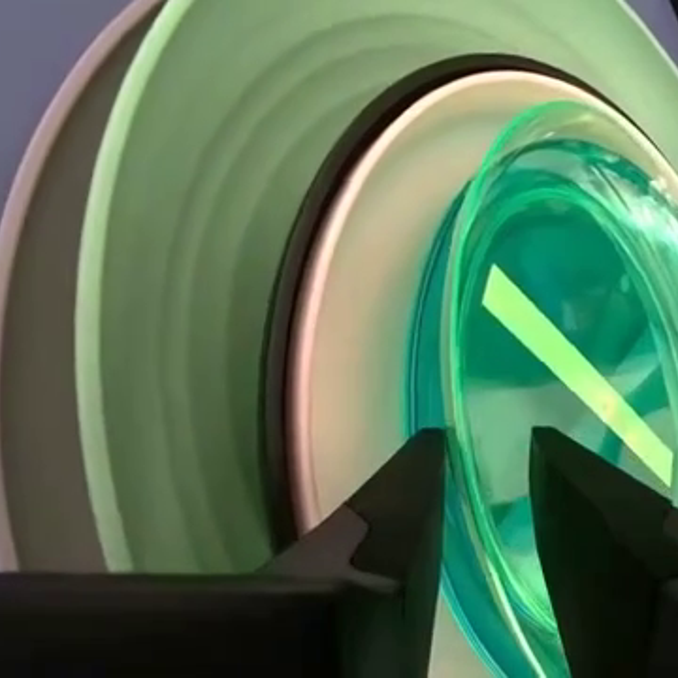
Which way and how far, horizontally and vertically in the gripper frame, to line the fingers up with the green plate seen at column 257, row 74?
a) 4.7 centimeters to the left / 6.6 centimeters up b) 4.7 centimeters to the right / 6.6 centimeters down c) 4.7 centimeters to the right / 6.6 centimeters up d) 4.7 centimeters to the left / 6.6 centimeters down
a
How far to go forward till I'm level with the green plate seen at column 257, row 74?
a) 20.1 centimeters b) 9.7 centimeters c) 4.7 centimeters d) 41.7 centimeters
c
